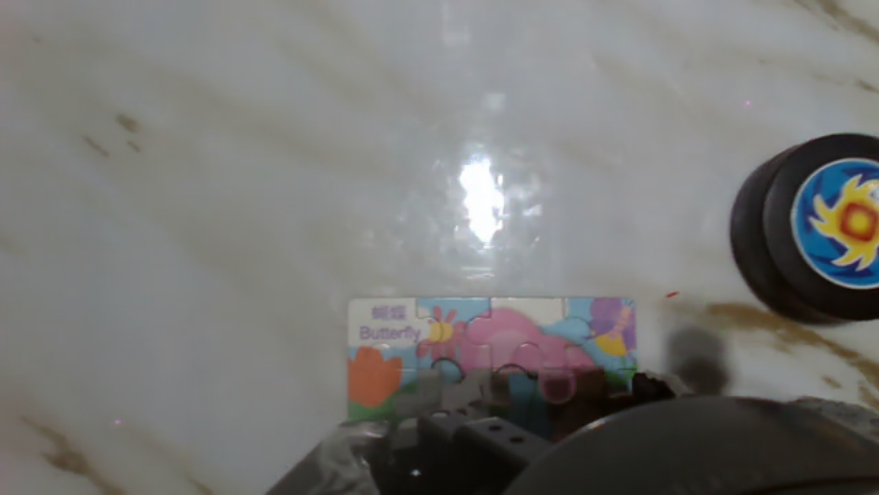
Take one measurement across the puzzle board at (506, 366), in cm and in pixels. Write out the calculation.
True span: about 12.0 cm
Opposite edges: (348, 365), (636, 368)
Apparent span = sqrt((636 - 348)^2 + (368 - 365)^2) = 288 px
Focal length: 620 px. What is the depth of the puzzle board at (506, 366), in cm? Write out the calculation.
Distance from the camera = focal length * true span / apparent span = 620 * 12.0 / 288 = 25.8 cm
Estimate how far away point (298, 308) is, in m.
0.26
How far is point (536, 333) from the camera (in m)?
0.26
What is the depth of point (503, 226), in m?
0.27
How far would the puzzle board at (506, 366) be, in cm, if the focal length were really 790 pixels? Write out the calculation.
Distance from the camera = focal length * true span / apparent span = 790 * 12.0 / 288 = 32.9 cm
